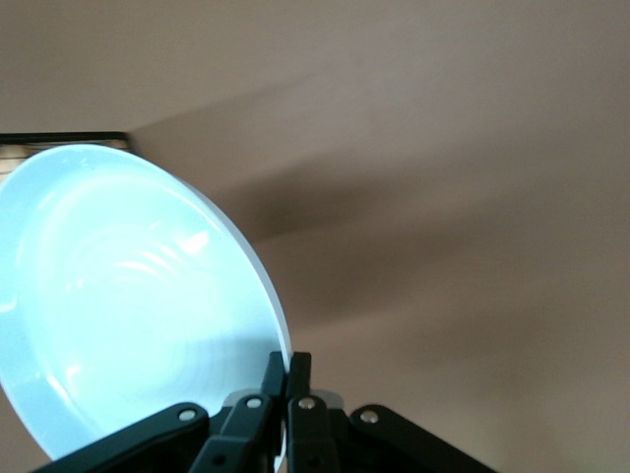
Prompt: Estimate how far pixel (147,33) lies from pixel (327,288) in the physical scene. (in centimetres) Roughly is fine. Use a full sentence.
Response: Between pixel (327,288) and pixel (147,33), the distance is 37 cm.

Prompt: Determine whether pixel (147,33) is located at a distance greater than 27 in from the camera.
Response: no

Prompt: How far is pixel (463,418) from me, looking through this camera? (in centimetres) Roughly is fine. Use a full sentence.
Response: In camera coordinates, pixel (463,418) has a depth of 51 cm.

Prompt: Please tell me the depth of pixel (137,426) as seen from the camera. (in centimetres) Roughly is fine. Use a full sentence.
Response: Pixel (137,426) has a depth from the camera of 11 cm.

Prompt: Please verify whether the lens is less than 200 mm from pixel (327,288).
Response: no

